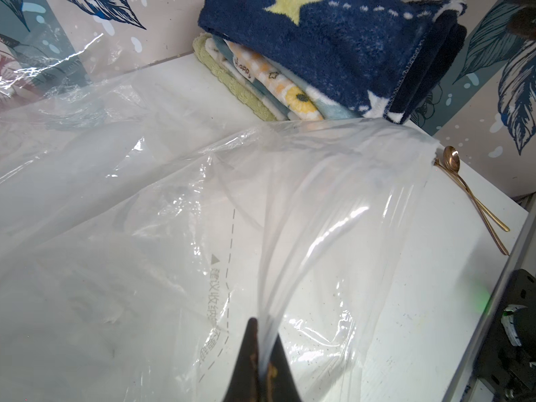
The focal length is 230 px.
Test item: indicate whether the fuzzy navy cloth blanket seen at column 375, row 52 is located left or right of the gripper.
Right.
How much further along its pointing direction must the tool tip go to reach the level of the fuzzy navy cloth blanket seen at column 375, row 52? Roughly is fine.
26cm.
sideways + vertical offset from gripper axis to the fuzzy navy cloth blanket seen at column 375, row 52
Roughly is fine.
Right by 14cm, up by 11cm.
